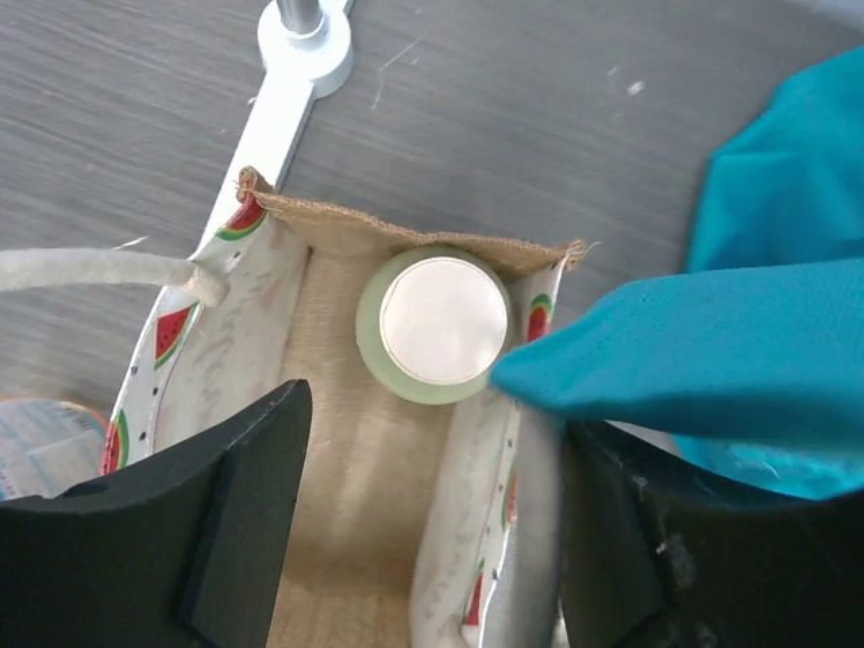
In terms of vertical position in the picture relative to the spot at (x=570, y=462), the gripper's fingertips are further up.
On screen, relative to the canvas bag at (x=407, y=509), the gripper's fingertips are higher.
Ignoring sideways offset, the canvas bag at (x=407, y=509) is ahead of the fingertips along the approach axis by 4.9 centimetres.
